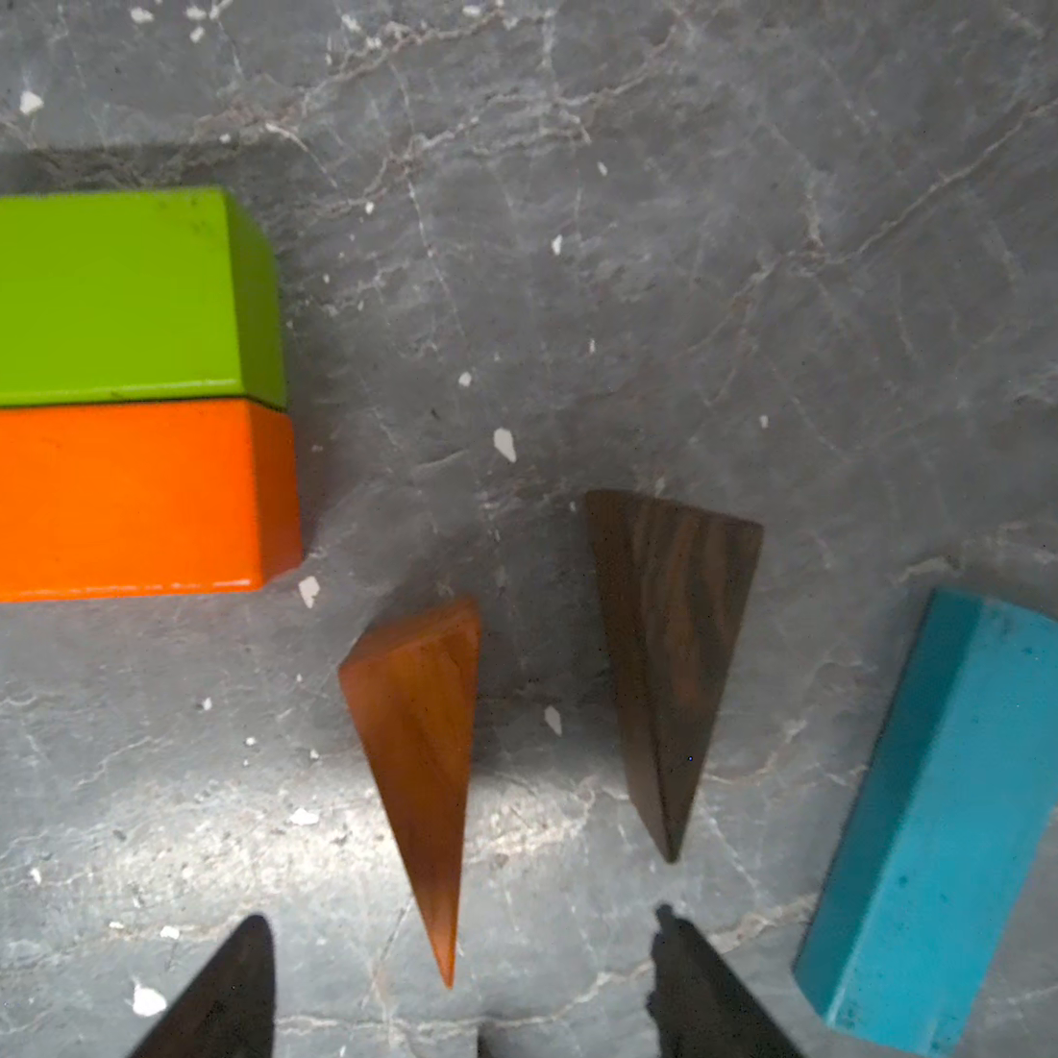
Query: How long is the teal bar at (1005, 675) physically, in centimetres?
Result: 8.9 centimetres
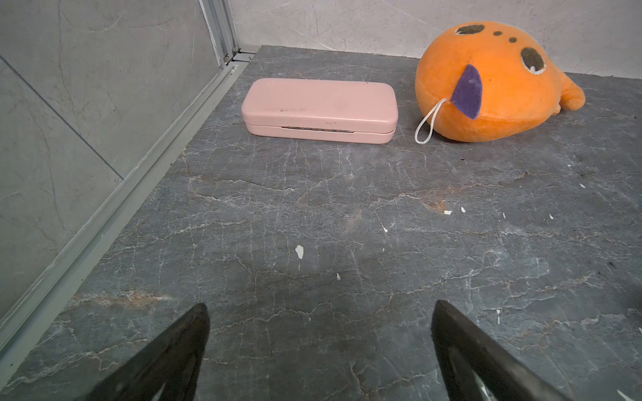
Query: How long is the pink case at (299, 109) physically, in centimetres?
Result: 15.6 centimetres
